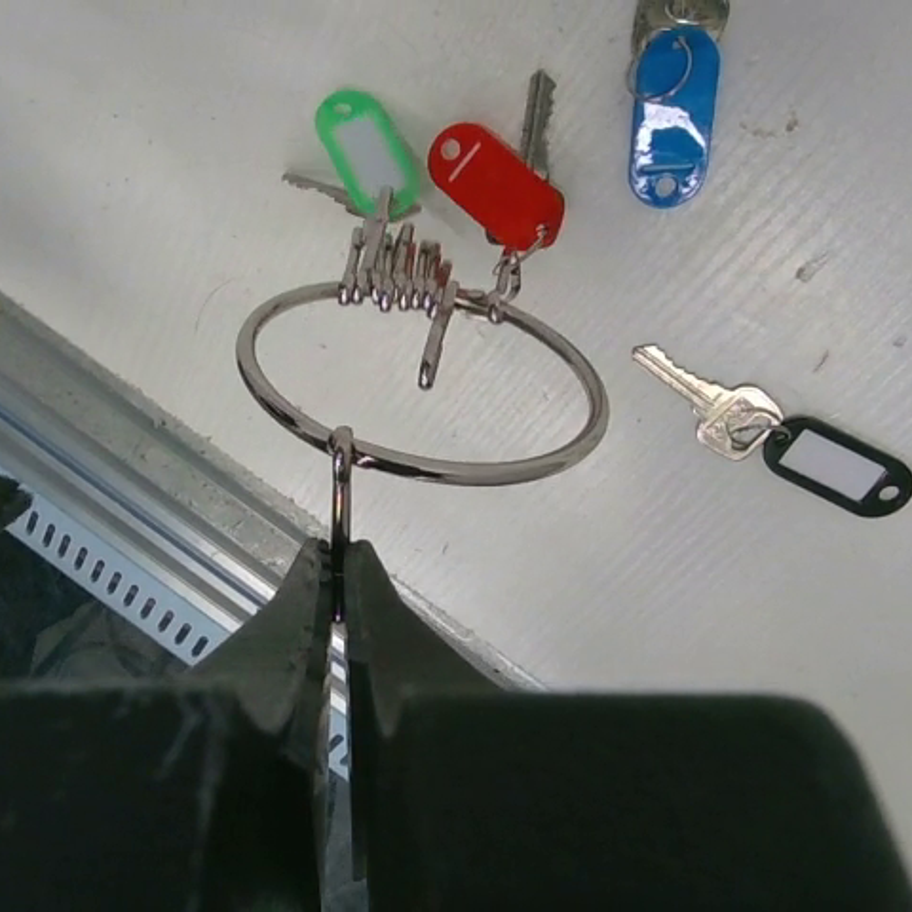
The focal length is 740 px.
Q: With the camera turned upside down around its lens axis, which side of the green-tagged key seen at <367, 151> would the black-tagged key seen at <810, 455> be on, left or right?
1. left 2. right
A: 1.
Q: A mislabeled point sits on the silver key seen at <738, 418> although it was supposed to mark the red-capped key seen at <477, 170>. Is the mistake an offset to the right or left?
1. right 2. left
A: 1.
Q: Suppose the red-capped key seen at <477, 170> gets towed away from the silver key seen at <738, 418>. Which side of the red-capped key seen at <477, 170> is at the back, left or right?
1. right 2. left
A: 1.
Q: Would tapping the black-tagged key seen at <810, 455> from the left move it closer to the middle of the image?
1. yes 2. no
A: 2.
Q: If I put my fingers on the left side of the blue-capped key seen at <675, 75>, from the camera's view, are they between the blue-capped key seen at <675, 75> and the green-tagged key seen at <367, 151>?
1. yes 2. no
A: 1.
